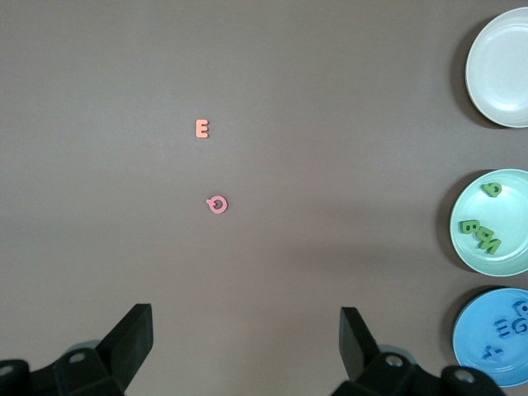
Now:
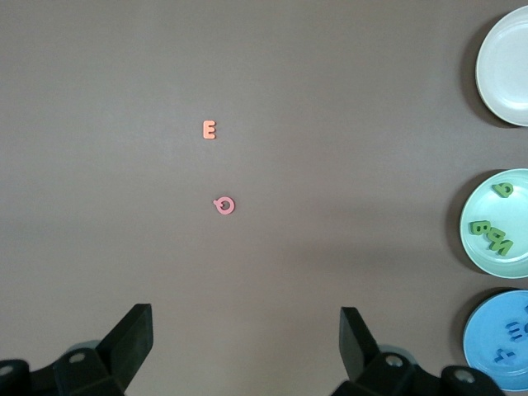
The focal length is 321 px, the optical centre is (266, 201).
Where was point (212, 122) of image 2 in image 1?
[205, 121]
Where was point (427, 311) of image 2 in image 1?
[418, 309]
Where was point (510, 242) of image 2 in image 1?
[498, 241]
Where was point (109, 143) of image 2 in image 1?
[101, 142]
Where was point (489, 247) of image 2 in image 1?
[478, 246]
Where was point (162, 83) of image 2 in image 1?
[155, 82]
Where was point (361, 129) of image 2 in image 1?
[353, 129]
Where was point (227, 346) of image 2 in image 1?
[219, 345]
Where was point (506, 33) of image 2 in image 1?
[495, 36]
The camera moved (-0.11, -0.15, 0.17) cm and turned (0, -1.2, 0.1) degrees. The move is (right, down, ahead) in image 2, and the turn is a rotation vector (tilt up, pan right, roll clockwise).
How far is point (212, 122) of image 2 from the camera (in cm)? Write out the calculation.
Same point in image 1: (205, 121)
Lens distortion: small
Without the rotation = (205, 121) rotated by (0, 1.2, -0.1) degrees = (212, 121)
Shift in y = 121 - 122 = -1 px, too small to triangulate
Depth: about 57.5 cm
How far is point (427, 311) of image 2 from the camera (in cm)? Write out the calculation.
Same point in image 1: (418, 309)
Lens distortion: small
Without the rotation = (418, 309) rotated by (0, 1.2, -0.1) degrees = (427, 310)
Shift in y = 310 - 311 = -1 px, too small to triangulate
Depth: about 60.8 cm
